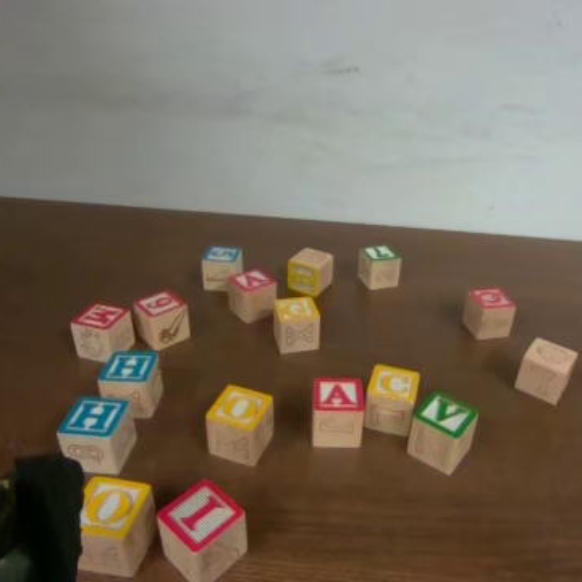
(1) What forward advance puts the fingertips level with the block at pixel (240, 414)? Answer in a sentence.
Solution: Along where the gripper points, the separation between its tips and the block at pixel (240, 414) is 16.8 cm.
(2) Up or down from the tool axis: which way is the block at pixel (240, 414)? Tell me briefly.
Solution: It's down in the gripper's frame.
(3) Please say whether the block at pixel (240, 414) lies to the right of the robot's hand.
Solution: No
